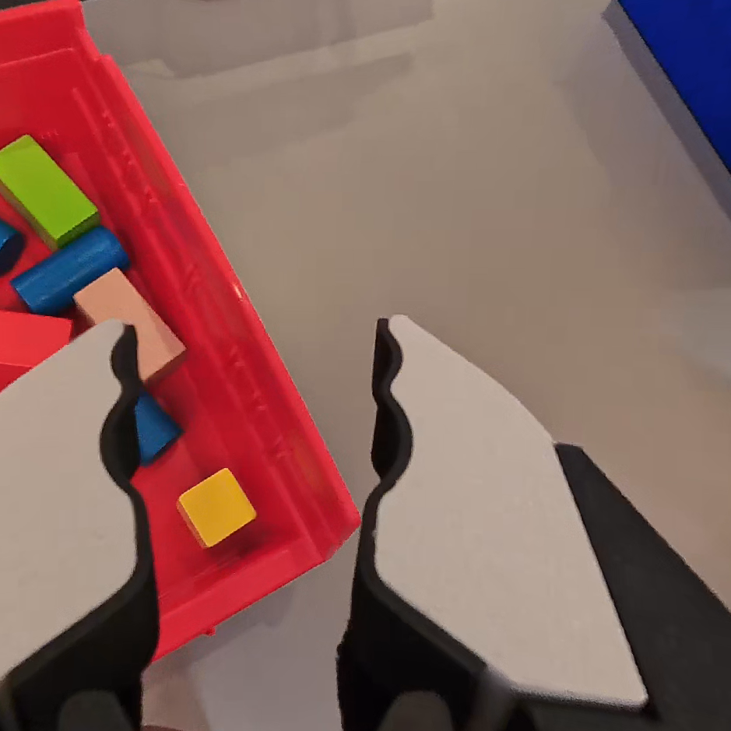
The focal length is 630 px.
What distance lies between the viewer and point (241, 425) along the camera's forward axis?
312 mm

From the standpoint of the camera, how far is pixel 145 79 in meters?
0.40

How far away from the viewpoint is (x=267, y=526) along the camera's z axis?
1.083 ft

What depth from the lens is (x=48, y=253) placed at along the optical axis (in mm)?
340

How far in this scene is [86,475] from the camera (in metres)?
0.08

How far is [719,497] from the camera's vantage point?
45.8 cm

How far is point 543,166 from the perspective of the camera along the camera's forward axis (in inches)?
19.56
